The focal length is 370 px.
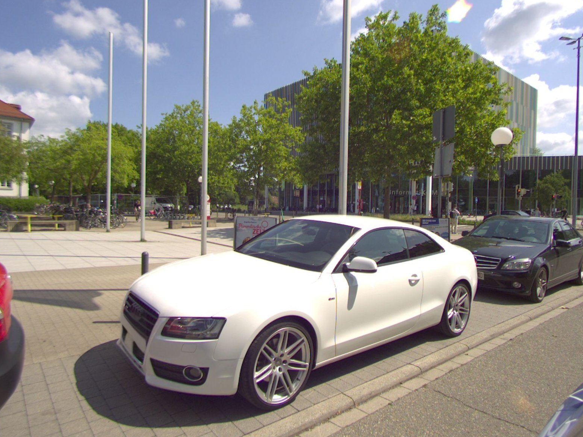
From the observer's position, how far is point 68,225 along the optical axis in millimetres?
18754

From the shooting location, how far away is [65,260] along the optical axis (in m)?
9.77

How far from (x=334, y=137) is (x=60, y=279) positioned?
1448 cm

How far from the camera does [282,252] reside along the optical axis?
15.7 ft

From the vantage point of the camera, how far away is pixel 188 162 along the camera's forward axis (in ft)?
120

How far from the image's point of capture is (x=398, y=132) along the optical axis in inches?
668

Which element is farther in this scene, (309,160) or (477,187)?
(477,187)

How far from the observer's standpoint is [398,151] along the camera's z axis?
55.4ft

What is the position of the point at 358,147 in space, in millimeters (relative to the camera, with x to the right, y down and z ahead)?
(3652, -3729, 20458)

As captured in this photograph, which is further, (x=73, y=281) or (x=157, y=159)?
(x=157, y=159)

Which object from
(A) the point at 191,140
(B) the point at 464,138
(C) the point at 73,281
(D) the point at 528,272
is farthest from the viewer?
(A) the point at 191,140

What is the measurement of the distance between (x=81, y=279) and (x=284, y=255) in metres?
4.52

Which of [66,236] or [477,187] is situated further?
[477,187]

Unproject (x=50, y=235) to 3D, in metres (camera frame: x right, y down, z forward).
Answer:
(-10.65, 0.73, 16.21)

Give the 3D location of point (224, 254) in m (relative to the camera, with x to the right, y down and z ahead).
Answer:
(-0.71, 0.36, 3.91)

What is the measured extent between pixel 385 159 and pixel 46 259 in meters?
14.3

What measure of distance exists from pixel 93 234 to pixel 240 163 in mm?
14249

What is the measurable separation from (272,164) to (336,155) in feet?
33.6

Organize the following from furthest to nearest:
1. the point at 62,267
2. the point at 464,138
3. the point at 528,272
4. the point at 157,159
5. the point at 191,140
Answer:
the point at 157,159
the point at 191,140
the point at 464,138
the point at 62,267
the point at 528,272

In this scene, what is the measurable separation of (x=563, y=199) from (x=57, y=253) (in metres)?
53.9

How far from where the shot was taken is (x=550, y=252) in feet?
22.2

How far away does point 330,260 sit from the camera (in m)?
4.96

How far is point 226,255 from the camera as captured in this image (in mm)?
3792
